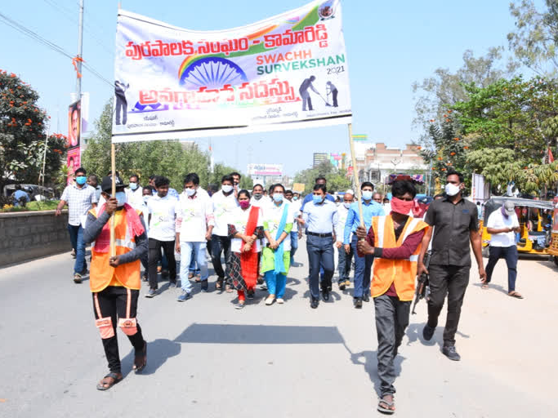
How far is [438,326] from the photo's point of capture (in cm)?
633

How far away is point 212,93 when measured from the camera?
4617 millimetres

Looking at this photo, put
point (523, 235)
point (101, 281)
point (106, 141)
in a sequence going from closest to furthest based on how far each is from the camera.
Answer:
1. point (101, 281)
2. point (523, 235)
3. point (106, 141)

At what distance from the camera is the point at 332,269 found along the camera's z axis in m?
7.30

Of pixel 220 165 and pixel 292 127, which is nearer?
pixel 292 127

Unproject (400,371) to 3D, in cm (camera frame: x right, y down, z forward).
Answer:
(117, 156, 455)

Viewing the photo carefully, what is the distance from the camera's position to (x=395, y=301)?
4088mm

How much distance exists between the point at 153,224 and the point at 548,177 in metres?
16.1

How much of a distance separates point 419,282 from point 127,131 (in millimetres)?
3812

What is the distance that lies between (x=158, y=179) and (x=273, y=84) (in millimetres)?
3744

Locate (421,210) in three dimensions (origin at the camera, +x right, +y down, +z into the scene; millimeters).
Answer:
(2724, 23, 9068)

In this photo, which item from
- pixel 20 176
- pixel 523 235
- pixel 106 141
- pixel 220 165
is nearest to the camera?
pixel 523 235

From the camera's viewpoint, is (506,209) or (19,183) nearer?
(506,209)

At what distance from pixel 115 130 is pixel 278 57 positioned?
68.2 inches

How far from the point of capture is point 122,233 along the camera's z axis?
415 centimetres

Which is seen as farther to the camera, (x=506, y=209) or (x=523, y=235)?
(x=523, y=235)

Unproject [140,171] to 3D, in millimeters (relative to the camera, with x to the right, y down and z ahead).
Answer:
(-7302, -1954, 24656)

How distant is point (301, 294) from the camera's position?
8.15 m

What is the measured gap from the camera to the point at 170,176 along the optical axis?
32061 millimetres

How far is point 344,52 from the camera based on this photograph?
4.50m

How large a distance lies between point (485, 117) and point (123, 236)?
30260mm

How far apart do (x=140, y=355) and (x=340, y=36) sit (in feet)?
11.5

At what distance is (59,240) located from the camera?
1197cm
